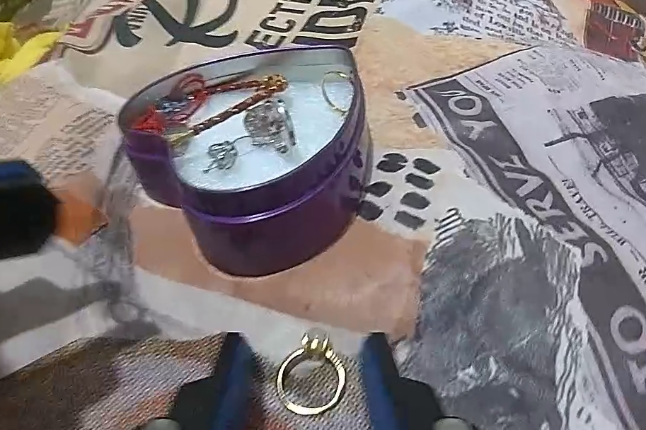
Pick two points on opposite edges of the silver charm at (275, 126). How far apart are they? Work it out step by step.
True size: about 1.6 cm
Endpoints: (249, 137), (291, 120)
Apparent size = sqrt((291 - 249)^2 + (137 - 120)^2) = 45 px
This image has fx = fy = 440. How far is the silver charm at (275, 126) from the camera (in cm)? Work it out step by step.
Depth = focal length * true size / apparent size = 440 * 1.6 / 45 = 15.6 cm
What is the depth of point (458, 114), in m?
0.181
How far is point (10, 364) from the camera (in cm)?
10.9
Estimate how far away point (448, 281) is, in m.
0.125
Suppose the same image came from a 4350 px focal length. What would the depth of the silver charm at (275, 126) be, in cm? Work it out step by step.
Depth = focal length * true size / apparent size = 4350 * 1.6 / 45 = 154.7 cm
